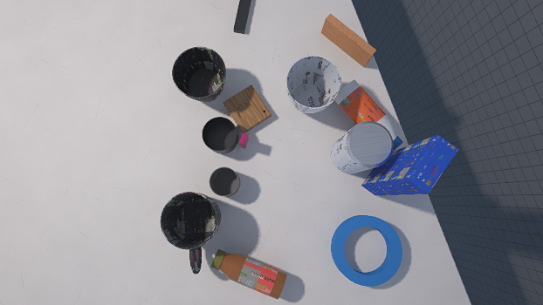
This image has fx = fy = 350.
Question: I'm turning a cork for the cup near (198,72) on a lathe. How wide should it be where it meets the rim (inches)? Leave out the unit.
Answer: 3.2

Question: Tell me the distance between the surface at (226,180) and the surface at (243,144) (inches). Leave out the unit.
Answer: 3.1

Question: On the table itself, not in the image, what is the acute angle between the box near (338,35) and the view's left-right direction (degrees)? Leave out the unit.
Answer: 41

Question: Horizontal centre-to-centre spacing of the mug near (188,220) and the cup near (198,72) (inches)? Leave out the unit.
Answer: 9.1

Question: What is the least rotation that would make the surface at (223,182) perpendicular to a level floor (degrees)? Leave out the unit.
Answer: 90

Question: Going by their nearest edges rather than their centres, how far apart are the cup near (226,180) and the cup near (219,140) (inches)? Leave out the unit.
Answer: 1.0

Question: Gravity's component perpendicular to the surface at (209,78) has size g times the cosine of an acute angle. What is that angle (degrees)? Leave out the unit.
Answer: 0

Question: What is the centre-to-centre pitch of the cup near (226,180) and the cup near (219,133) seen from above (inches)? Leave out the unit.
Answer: 3.1

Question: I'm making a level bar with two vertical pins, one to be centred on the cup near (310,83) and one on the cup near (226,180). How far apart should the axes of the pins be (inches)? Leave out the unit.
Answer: 8.0

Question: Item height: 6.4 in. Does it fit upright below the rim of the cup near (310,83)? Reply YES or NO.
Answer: NO

